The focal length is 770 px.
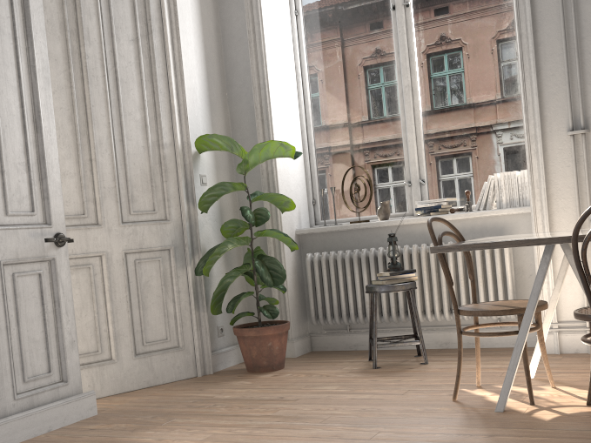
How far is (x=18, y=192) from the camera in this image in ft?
13.2

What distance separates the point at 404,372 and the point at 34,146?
249 cm

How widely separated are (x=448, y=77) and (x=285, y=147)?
54.1 inches

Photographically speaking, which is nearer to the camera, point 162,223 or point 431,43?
point 162,223

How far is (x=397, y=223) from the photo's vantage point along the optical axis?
5495 millimetres

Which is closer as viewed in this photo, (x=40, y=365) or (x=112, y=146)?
(x=40, y=365)

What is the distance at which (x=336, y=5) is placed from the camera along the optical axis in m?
6.00

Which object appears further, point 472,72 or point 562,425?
point 472,72

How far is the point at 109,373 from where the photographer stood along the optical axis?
480cm

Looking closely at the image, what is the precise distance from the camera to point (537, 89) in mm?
4801

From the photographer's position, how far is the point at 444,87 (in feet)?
18.5

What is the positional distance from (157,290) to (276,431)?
1851 mm

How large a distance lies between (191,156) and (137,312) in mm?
1123

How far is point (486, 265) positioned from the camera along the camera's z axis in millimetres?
5104

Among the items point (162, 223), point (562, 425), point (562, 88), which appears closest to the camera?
point (562, 425)

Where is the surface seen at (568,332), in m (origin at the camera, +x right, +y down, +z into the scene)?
(1.70, 0.69, 4.77)

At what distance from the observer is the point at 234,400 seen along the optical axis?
428 centimetres

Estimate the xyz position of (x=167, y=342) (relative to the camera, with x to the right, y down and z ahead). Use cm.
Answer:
(-85, 80, 510)

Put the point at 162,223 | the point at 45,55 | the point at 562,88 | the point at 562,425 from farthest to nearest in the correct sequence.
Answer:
the point at 162,223 → the point at 562,88 → the point at 45,55 → the point at 562,425

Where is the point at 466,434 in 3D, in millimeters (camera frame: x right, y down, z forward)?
(709, 882, 3147)

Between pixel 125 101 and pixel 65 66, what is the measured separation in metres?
0.43

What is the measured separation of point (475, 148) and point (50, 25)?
295cm

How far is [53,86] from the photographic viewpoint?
4.75m
